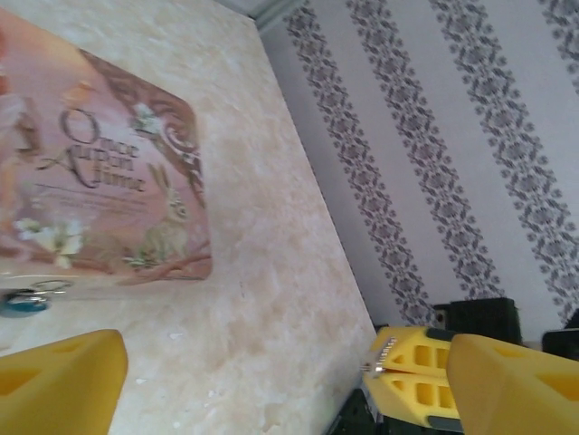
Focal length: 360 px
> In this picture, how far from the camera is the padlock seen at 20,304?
I'd estimate 22.4 cm.
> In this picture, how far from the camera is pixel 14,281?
I'd estimate 19.2 cm.
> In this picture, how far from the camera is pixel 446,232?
I'd estimate 68.3 cm.
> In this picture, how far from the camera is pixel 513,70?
I'd estimate 58.7 cm.
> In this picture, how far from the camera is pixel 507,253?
I'd estimate 63.7 cm.
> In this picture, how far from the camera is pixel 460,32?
I'd estimate 61.6 cm.
